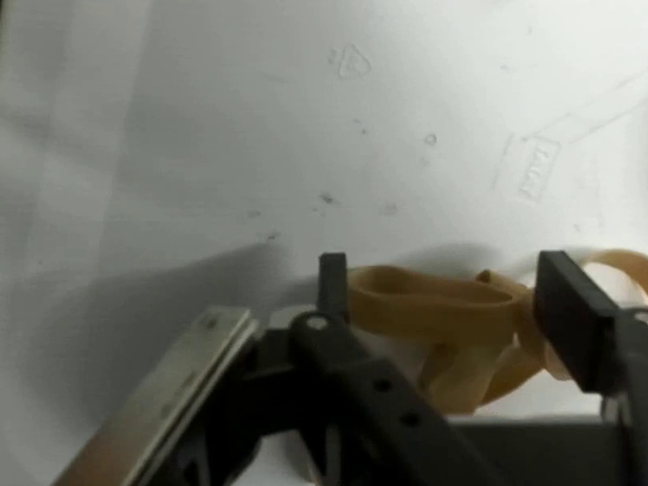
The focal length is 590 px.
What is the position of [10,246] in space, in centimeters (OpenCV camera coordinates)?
(-10.2, 0.1, 19.6)

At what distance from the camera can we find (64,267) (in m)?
0.198

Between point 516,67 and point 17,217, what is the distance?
16.4cm

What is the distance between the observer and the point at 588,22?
17.1 cm

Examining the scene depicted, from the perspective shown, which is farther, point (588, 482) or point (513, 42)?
point (513, 42)

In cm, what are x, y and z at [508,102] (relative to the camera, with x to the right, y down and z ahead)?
(5.7, -4.3, 17.7)

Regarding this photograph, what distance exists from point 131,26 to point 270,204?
2.66 inches

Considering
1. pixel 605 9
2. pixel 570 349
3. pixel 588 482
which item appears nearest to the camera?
pixel 588 482

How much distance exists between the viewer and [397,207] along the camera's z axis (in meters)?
0.187

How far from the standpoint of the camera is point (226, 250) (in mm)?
193

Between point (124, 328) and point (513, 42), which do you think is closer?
point (513, 42)

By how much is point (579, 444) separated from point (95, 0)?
172 millimetres

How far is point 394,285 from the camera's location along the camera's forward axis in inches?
6.93

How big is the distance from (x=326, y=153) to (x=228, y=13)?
2.00 inches

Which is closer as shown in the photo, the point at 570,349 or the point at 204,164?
the point at 570,349

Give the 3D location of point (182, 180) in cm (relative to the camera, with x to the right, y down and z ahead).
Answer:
(-4.5, -2.0, 18.9)

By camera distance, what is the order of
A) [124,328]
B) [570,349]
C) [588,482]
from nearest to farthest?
[588,482] → [570,349] → [124,328]

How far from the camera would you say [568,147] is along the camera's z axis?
17.9 cm

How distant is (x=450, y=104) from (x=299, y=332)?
0.316 feet

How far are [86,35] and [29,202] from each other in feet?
0.184

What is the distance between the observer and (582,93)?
6.91 inches

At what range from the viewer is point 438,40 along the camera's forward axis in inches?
6.86

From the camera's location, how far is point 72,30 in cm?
17.8
